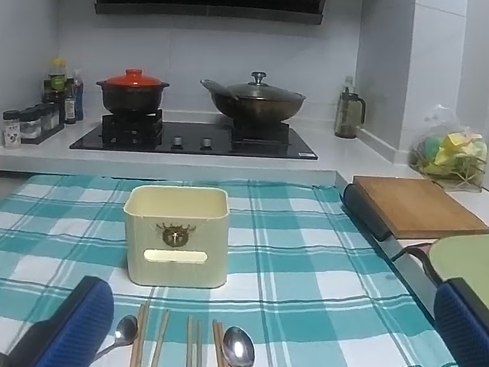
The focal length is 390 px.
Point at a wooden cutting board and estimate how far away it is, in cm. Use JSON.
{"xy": [413, 209], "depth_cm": 77.3}
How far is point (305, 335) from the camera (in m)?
0.503
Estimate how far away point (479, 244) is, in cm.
63.4
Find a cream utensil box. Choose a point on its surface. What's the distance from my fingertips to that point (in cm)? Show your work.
Where the fingertips would meet: pixel (275, 270), depth ≈ 12.9 cm
Cream utensil box: pixel (177, 229), depth ≈ 55.6 cm
Ahead = object depth - fingertip depth = 55.6 - 12.9 = 42.7 cm
Right of the fingertips ≈ -14.0 cm
Down from the fingertips ≈ 6.2 cm
Distance = √(ahead² + right² + down²) = √(42.7² + (-14.0)² + 6.2²) = 45.4 cm
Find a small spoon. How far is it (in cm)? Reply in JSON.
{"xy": [238, 346], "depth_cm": 44.6}
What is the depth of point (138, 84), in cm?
118.7
